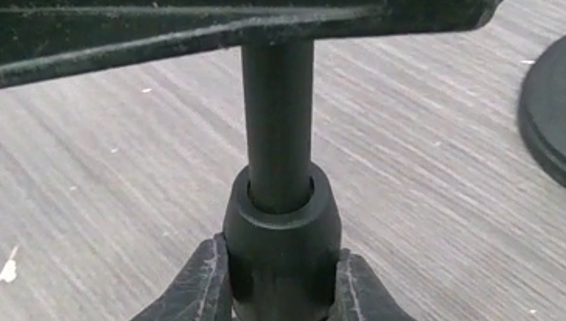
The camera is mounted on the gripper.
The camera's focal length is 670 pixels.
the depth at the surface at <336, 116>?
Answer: About 35.2 centimeters
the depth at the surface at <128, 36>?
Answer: About 8.6 centimeters
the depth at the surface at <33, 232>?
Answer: About 33.7 centimeters
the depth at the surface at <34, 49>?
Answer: About 8.8 centimeters
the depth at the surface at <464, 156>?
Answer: About 32.0 centimeters
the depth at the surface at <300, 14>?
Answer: About 8.1 centimeters
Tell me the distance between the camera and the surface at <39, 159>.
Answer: About 37.0 centimeters
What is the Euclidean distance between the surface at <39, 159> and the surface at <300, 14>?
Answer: About 32.0 centimeters
